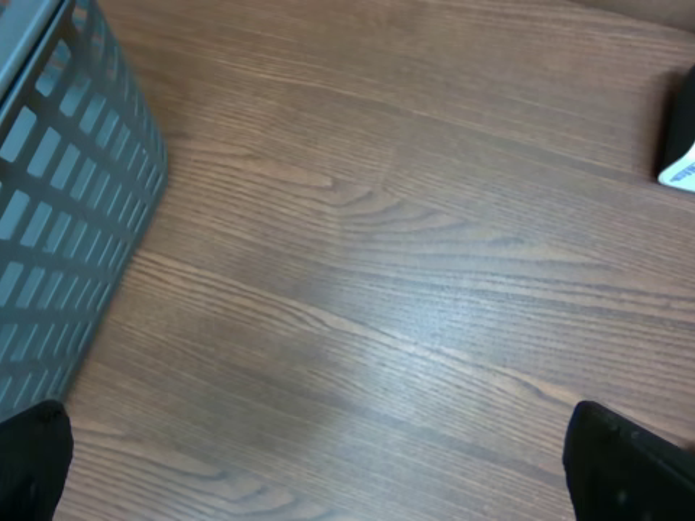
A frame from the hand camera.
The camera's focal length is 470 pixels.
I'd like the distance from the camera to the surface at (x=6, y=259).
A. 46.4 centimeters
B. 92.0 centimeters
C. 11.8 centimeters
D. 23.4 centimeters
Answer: D
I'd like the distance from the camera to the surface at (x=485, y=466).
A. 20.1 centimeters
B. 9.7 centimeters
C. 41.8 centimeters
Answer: C
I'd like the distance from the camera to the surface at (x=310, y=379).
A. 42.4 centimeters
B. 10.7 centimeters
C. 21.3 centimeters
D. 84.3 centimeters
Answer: A
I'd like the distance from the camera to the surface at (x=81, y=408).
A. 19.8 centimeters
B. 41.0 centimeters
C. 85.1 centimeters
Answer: B
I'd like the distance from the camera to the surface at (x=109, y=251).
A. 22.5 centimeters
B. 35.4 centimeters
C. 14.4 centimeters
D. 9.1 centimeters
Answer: B
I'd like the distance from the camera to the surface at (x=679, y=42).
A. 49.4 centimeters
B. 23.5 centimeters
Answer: A
